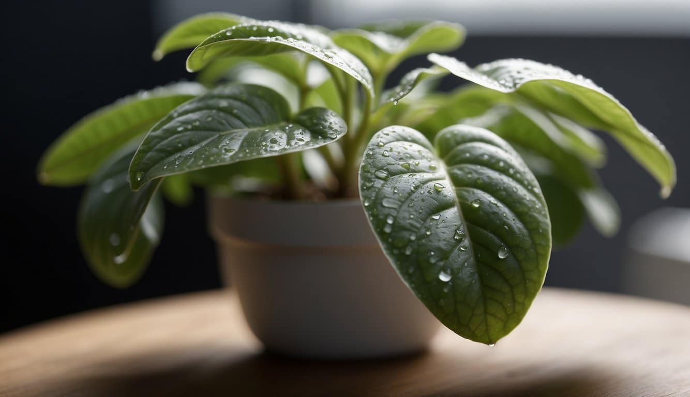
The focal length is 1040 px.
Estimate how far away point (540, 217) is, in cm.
39.0
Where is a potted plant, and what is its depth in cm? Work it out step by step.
Location: (342, 148)
Opposite edges: (43, 163), (665, 192)
Size in pixels = sqrt((665 - 43)**2 + (192 - 163)**2) = 623 px
Physical size ~ 27.4 cm
Distance = focal length * physical size / size in pixels = 1040 * 27.4 / 623 = 45.7 cm
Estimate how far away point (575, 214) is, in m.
0.514
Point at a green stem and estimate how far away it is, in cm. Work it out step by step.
Location: (356, 151)
Opposite edges: (345, 195), (370, 94)
Size in pixels = sqrt((370 - 345)**2 + (195 - 94)**2) = 104 px
Physical size ~ 4.8 cm
Distance = focal length * physical size / size in pixels = 1040 * 4.8 / 104 = 48.0 cm
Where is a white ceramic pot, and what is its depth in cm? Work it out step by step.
Location: (316, 279)
Opposite edges: (209, 213), (424, 347)
Size in pixels = sqrt((424 - 209)**2 + (347 - 213)**2) = 253 px
Physical size ~ 11.2 cm
Distance = focal length * physical size / size in pixels = 1040 * 11.2 / 253 = 46.0 cm
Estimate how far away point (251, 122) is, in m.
0.416
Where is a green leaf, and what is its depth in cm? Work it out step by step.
Location: (571, 105)
Opposite edges: (433, 54), (675, 165)
Size in pixels = sqrt((675 - 433)**2 + (165 - 54)**2) = 266 px
Physical size ~ 11.1 cm
Distance = focal length * physical size / size in pixels = 1040 * 11.1 / 266 = 43.4 cm
